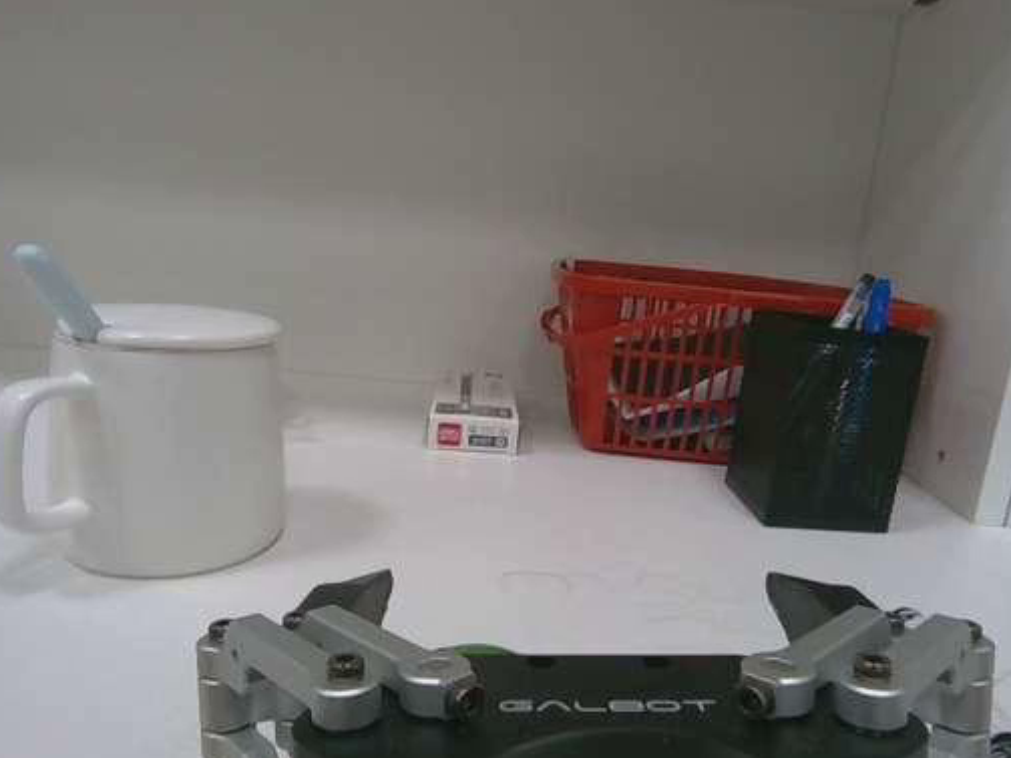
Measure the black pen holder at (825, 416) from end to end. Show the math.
True size ≈ 10.6 cm
Edge pixels: (808, 527), (839, 330)
Apparent size = √((839 - 808)² + (527 - 330)²) = 199 px
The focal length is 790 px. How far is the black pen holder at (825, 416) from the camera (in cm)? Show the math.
Depth = focal length × true size / apparent size = 790 × 10.6 / 199 = 42.1 cm
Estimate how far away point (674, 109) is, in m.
0.62
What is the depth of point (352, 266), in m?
0.65
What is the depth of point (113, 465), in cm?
28.8
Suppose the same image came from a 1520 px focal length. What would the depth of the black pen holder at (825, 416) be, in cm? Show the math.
Depth = focal length × true size / apparent size = 1520 × 10.6 / 199 = 81.0 cm
